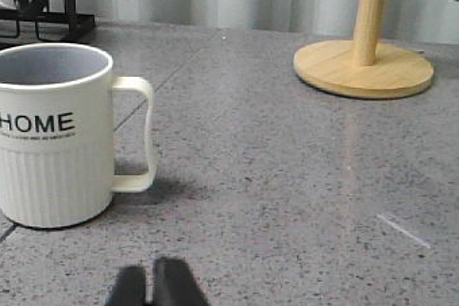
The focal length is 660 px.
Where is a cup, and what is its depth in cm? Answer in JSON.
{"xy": [43, 90], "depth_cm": 36.7}
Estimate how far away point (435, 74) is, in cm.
63.5
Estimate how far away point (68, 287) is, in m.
0.359
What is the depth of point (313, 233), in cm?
39.9
